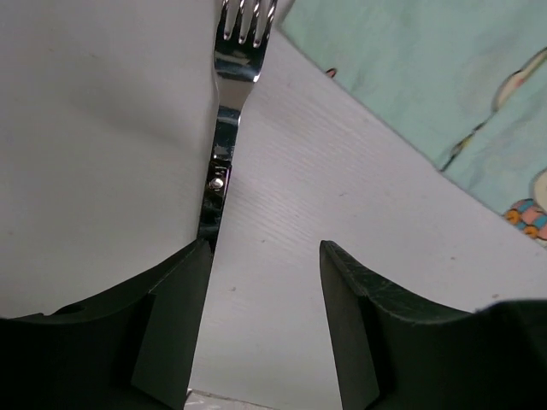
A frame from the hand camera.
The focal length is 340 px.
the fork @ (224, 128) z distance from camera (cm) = 17
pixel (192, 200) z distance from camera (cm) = 19
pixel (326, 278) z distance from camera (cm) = 13
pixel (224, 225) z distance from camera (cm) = 21
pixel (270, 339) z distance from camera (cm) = 26
